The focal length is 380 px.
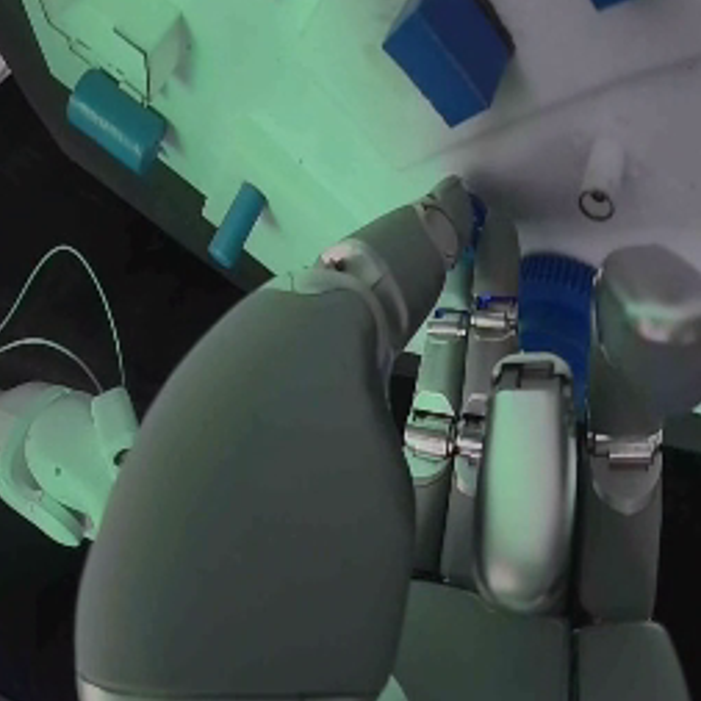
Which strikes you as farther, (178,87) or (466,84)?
(178,87)

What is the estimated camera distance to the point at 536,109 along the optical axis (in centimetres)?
7.6

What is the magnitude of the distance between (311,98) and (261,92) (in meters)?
0.028

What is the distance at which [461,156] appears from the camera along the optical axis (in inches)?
4.39

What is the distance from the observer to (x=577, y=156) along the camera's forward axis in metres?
0.085

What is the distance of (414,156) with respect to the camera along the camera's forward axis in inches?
4.59

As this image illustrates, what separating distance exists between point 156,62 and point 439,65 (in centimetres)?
13.4

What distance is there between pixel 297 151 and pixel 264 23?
56 mm

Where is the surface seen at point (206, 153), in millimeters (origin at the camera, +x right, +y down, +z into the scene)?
(-94, -102, 224)

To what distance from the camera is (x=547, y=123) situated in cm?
8.3

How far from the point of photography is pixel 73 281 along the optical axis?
0.874 meters

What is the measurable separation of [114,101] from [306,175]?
13.8 centimetres

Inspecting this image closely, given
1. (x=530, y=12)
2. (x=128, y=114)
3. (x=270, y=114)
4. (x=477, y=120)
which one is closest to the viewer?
(x=530, y=12)

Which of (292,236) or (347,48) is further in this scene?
(292,236)

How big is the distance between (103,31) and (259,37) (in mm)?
73

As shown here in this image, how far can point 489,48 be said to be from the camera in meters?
0.063

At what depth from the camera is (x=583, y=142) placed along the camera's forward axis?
8.0cm

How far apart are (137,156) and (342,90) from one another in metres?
0.170

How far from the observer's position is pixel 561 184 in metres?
0.096

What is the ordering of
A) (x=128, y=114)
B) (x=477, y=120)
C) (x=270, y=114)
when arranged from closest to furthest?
(x=477, y=120), (x=270, y=114), (x=128, y=114)

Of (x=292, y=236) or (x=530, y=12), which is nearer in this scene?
(x=530, y=12)

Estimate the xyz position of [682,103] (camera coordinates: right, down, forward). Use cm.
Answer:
(7.0, -4.3, 5.4)

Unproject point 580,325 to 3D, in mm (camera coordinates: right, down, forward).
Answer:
(84, -8, 123)
